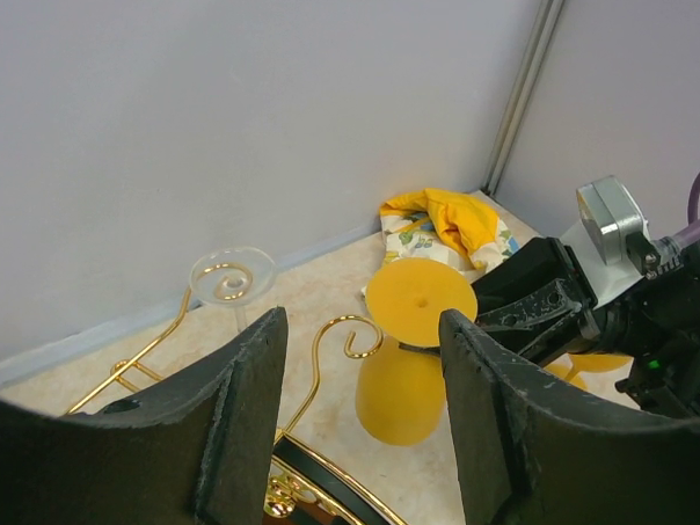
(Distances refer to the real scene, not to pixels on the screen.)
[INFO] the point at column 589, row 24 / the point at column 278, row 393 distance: 0.805 m
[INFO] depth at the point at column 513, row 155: 0.905 m
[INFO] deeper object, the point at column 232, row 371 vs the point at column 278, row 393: The point at column 278, row 393
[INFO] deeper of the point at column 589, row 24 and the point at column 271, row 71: The point at column 589, row 24
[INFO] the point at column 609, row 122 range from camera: 0.726 m
